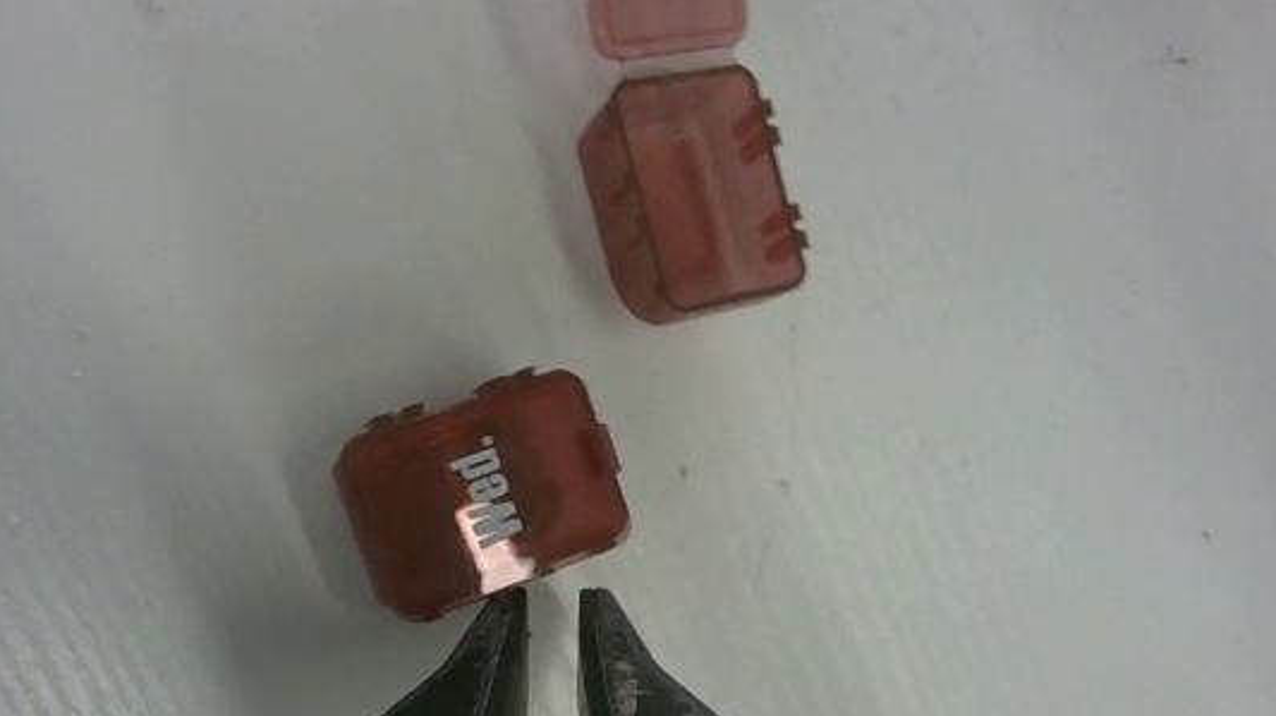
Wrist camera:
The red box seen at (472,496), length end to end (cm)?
3.9 centimeters
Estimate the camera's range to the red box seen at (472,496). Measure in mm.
134 millimeters
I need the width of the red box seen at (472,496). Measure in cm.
2.6 centimeters
